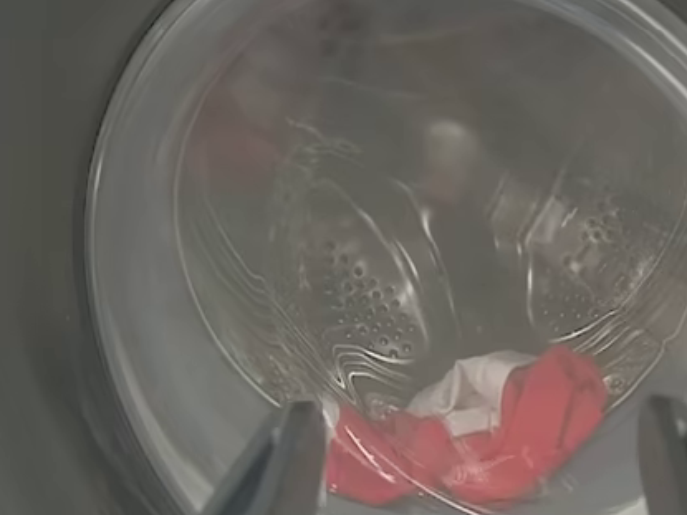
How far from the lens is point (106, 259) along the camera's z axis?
1.270 ft

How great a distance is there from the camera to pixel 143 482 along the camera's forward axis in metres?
0.394

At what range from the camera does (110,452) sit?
39.3 cm

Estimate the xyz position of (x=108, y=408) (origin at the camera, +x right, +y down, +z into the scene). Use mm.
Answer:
(-107, 71, 393)

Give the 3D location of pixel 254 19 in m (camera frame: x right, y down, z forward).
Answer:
(-0.035, -0.097, 0.343)

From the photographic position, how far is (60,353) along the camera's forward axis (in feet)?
1.250

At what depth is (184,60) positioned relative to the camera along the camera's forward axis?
35.4 cm

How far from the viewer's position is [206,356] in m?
0.427

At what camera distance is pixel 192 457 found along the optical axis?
0.404 m

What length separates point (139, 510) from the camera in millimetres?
393

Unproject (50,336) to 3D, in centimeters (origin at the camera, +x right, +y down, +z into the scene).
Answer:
(-12.7, 3.6, 37.8)

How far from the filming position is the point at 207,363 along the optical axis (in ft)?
1.401
